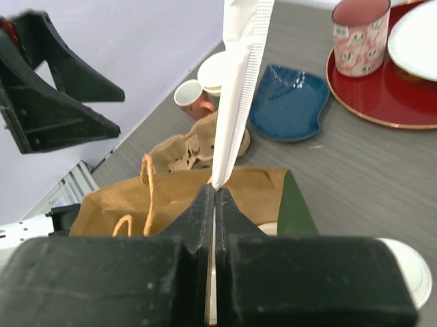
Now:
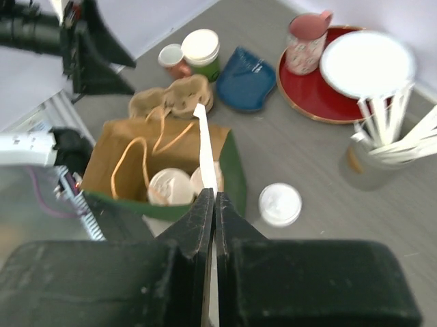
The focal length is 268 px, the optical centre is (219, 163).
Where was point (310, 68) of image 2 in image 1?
[374, 64]
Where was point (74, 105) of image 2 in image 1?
[92, 174]
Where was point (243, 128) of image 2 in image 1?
[297, 163]
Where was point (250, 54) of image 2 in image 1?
[286, 69]
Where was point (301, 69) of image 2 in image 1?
[361, 68]
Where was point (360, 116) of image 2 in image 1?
out of view
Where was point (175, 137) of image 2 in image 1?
hidden
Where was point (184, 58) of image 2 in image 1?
[203, 92]
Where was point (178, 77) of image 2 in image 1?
[200, 116]
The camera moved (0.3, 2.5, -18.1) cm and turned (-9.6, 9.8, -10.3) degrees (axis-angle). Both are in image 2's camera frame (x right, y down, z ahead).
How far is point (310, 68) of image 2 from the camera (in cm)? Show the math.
Match in image 1: (374, 64)
Lens distortion: small
Corrected for the turn = (374, 64) rotated by (9.6, -9.8, 10.3) degrees = (344, 46)
Disparity in x = 344 - 310 = 34 px
Pixels from centre = 344 - 219 = 125 px
Depth = (focal length * move right - pixels from centre * move ahead) / disparity = (268 * 0.3 - 125 * (-18.1)) / 34 = (80.4 - (-2262.5)) / 34 = 2342.9 / 34 = 68.9 cm
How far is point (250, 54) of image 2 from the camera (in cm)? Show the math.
Match in image 1: (286, 69)
Lens distortion: small
Corrected for the turn = (286, 69) rotated by (9.6, -9.8, 10.3) degrees = (262, 30)
Disparity in y = 30 - 54 = -24 px
Pixels from centre = 30 - 163 = -133 px
Depth = (focal length * move down - pixels from centre * move ahead) / disparity = (268 * 2.5 - (-133) * (-18.1)) / (-24) = (670 - 2407.3) / (-24) = -1737.3 / (-24) = 72.4 cm
